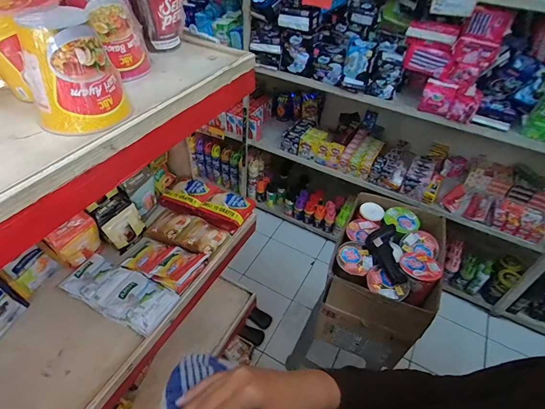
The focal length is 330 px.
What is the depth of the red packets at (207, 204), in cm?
81.7
